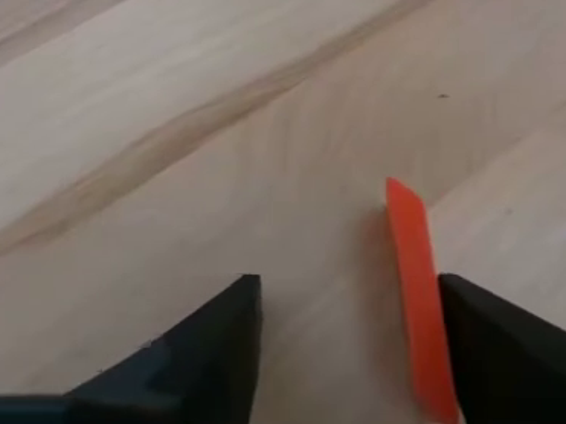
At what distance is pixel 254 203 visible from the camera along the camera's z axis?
0.12 metres

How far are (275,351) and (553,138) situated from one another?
3.54 inches

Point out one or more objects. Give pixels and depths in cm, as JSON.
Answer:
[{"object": "small orange block", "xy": [415, 296], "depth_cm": 10.1}]

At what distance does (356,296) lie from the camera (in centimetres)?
11.1

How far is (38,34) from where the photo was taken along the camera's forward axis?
123mm

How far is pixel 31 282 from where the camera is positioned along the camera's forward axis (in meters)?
0.11

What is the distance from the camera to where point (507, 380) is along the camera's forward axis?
0.246ft

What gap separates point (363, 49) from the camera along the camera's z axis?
0.425ft

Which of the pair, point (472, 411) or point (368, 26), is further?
point (368, 26)

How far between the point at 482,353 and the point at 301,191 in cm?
5.4

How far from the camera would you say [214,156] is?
0.12 metres

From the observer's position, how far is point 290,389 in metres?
0.10

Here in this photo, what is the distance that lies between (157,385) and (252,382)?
37 mm

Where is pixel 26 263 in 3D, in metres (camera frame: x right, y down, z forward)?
(-0.055, 0.011, 0.108)

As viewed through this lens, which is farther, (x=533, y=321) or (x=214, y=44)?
(x=214, y=44)

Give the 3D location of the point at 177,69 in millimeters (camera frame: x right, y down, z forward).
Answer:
(-26, -35, 123)

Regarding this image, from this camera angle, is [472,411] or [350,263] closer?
[472,411]
